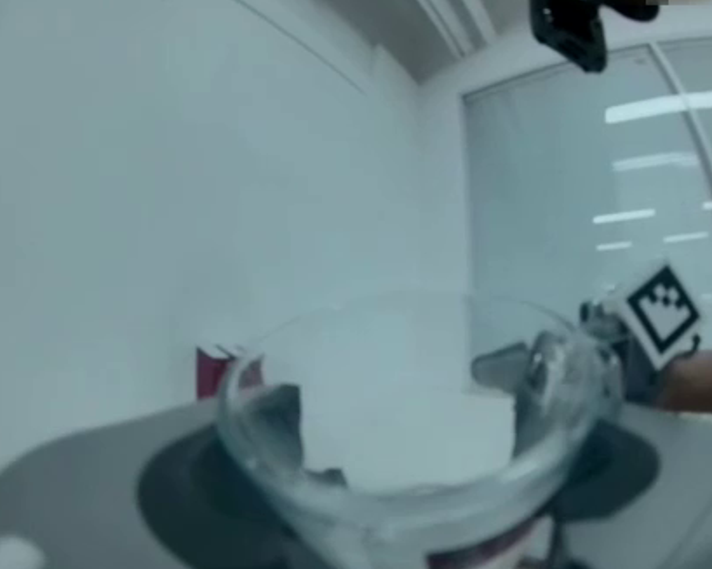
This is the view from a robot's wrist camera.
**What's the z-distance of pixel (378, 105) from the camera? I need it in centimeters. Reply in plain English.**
The depth of pixel (378, 105) is 115.1 cm.

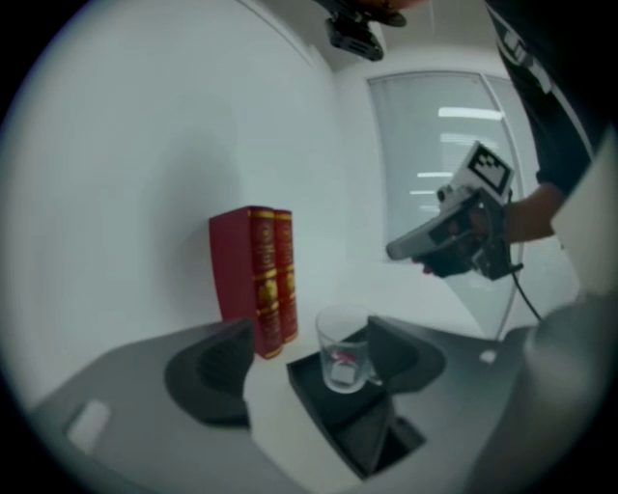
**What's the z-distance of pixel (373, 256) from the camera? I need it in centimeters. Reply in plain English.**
The depth of pixel (373, 256) is 102.8 cm.

